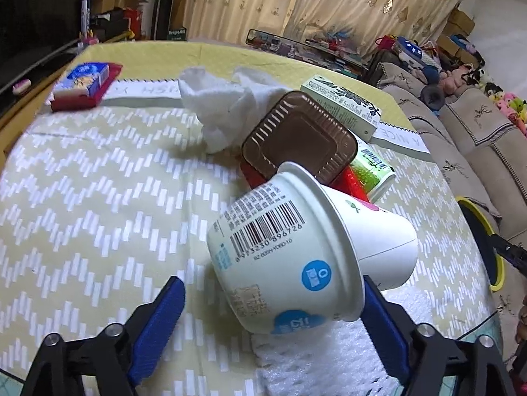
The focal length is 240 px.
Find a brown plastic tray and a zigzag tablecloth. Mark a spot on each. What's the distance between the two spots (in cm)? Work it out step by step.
Brown plastic tray: pixel (300, 143), depth: about 14.4 cm
Zigzag tablecloth: pixel (83, 210), depth: about 14.6 cm
Gap in the image plane: about 16.4 cm
Depth gap = 14.6 - 14.4 = 0.2 cm
Total distance = sqrt(gap in the image plane^2 + depth gap^2) = sqrt(16.4^2 + 0.2^2) = 16.4 cm
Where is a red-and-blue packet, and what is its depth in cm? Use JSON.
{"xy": [85, 84], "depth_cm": 18.8}
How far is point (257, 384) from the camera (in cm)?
12.0
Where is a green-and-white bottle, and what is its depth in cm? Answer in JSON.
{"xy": [371, 169], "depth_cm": 17.5}
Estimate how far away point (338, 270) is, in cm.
9.1
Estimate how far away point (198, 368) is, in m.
0.117
